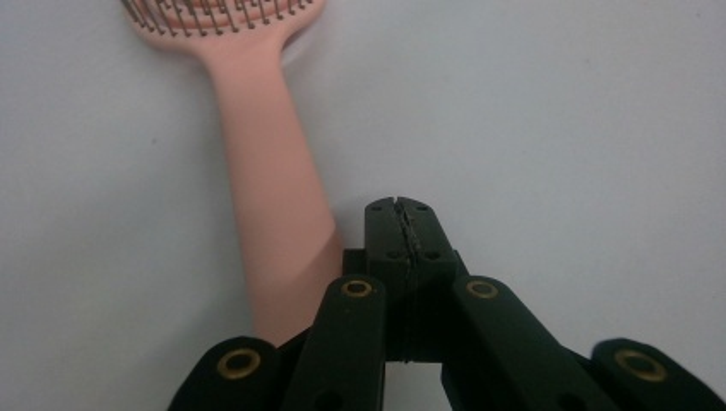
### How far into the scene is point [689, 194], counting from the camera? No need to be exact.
Around 0.14 metres.

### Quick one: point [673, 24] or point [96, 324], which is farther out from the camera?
Point [673, 24].

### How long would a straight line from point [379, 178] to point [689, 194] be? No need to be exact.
Around 0.12 metres.

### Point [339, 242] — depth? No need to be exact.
Around 0.10 metres.

